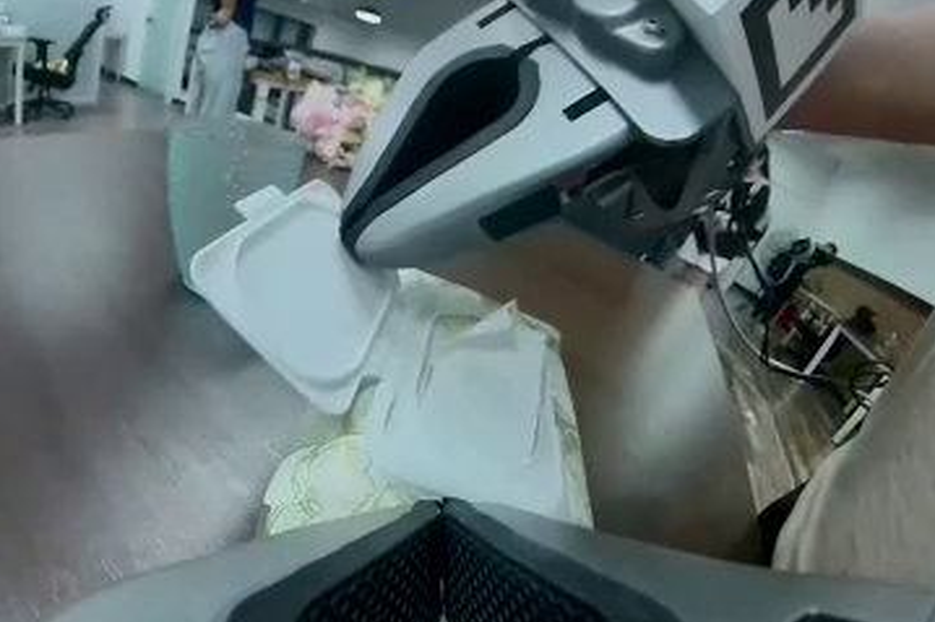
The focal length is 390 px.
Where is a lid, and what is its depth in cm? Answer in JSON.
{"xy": [285, 279], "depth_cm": 12.0}
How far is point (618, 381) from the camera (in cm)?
30.6
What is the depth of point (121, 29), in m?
3.671
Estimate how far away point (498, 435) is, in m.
0.119
